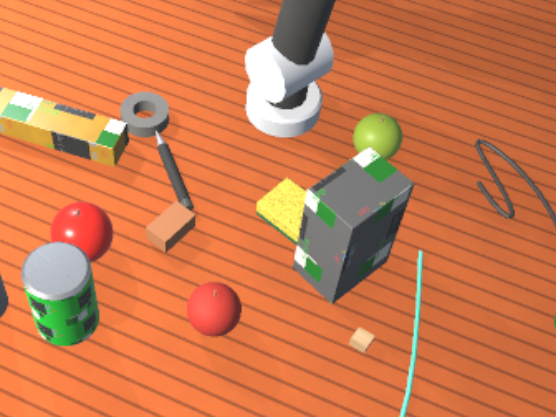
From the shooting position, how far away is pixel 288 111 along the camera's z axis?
114.9 centimetres

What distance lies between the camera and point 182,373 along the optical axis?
0.942 meters

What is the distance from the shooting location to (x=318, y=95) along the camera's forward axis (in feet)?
3.846

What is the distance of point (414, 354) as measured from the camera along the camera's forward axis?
0.977 m

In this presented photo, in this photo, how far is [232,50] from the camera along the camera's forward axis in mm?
1262

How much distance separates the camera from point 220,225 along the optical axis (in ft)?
3.511

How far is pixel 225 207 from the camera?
1088 millimetres

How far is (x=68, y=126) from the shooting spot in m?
1.099

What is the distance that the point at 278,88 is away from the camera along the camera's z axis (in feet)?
3.592
